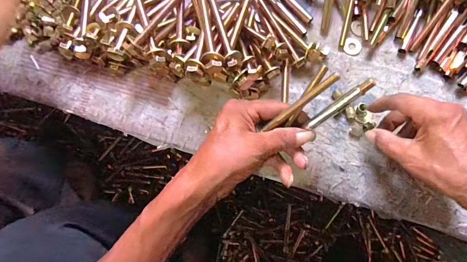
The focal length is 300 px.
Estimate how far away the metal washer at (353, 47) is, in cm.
40.1
